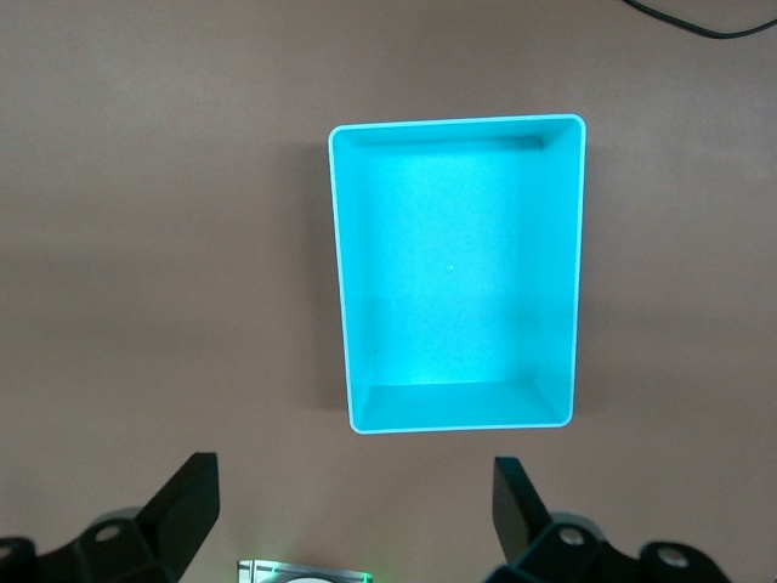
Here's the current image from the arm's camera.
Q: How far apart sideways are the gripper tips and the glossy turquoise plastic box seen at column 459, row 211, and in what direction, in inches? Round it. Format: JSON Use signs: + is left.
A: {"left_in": -4}
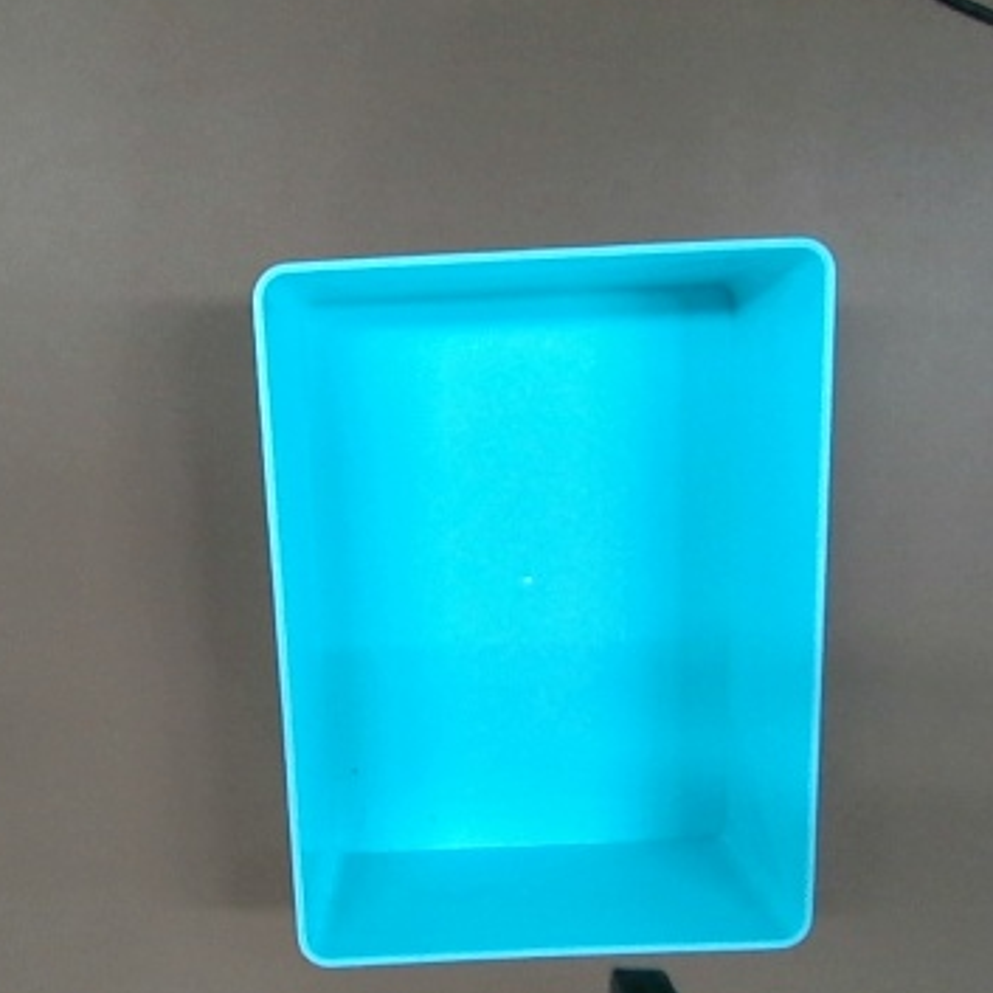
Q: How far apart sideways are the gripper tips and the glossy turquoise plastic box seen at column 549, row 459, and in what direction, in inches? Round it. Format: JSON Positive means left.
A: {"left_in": -4}
